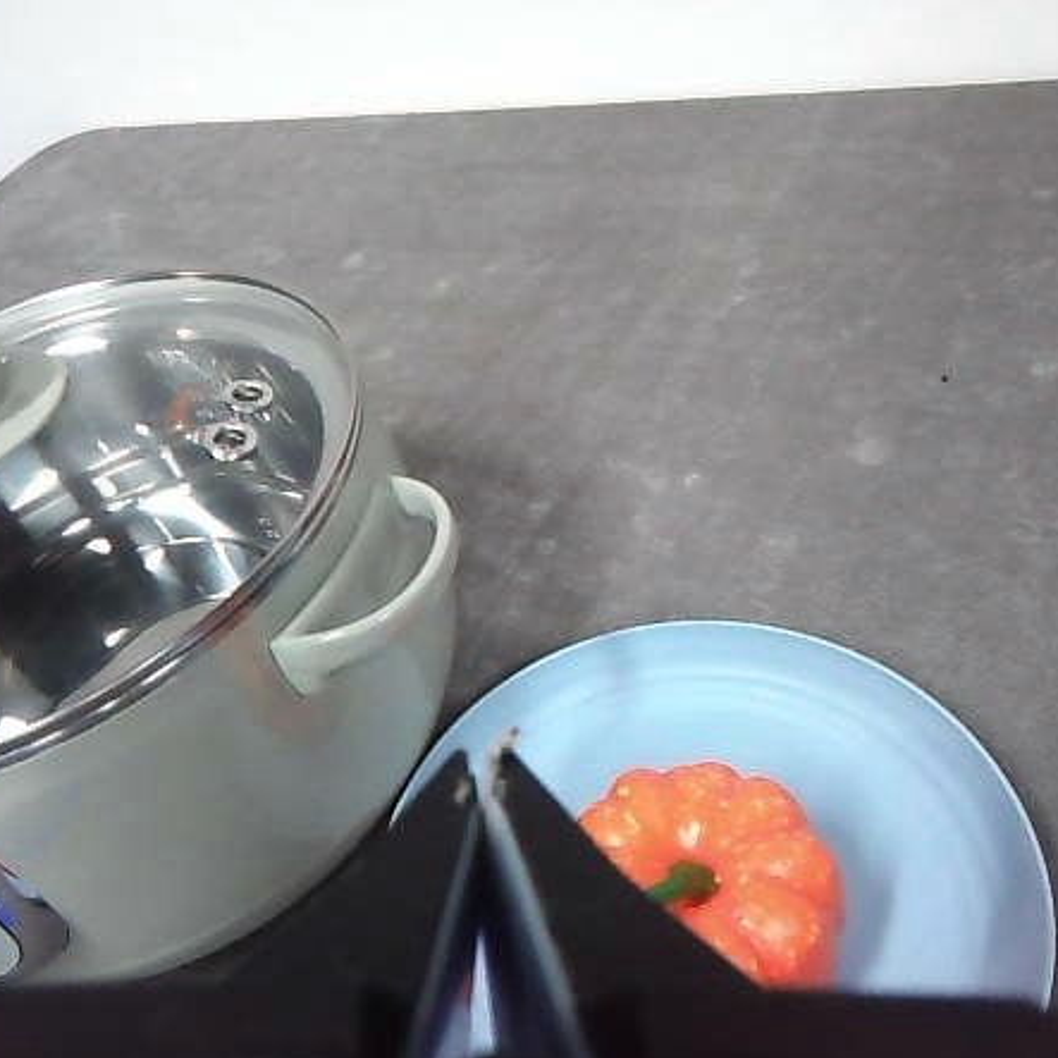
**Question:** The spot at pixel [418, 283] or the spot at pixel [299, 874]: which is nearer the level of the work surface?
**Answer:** the spot at pixel [418, 283]

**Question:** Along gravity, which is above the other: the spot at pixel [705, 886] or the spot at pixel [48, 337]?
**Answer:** the spot at pixel [48, 337]

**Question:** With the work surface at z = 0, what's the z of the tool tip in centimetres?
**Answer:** ~21.8 centimetres

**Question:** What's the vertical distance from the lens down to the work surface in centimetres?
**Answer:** ~32.9 centimetres

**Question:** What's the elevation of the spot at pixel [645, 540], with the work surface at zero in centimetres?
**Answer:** ~0.0 centimetres

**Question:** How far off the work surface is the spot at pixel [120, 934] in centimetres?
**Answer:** ~5.5 centimetres

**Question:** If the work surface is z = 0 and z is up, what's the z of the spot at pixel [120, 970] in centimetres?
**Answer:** ~3.6 centimetres

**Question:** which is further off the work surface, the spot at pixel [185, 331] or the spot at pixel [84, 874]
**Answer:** the spot at pixel [185, 331]

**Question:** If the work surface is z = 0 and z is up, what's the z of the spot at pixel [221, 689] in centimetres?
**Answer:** ~11.9 centimetres

